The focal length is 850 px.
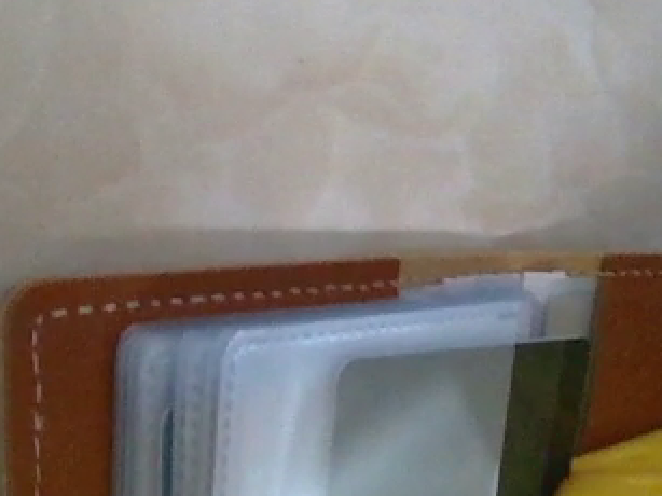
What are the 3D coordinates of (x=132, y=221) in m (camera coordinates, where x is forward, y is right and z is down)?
(0.097, -0.023, -0.003)

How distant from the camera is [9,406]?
84 mm

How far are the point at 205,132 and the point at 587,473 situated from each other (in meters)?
0.084

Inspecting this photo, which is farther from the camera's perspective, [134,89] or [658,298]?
[658,298]

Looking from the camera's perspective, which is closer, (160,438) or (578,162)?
(160,438)

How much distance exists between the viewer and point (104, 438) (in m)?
0.093

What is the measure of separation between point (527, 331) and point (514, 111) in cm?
3.4

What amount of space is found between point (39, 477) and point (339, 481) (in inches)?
1.66

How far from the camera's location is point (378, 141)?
0.120 metres

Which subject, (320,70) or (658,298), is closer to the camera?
(320,70)

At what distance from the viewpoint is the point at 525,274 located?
0.453ft

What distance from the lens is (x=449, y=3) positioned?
0.410 ft

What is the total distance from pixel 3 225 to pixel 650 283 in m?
0.114

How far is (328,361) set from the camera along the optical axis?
0.354 ft

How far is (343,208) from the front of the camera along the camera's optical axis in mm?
118

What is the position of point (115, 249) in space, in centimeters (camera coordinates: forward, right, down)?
(9.6, -2.5, 0.0)

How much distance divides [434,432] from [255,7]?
64 millimetres

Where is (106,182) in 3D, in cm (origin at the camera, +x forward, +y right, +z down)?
(9.4, -2.5, -0.7)

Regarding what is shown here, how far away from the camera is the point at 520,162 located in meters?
0.140

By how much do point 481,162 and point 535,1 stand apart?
26mm

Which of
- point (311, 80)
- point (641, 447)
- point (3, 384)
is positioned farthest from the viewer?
point (641, 447)

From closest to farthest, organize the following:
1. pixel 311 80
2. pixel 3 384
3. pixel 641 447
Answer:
pixel 3 384, pixel 311 80, pixel 641 447

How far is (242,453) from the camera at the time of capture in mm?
99
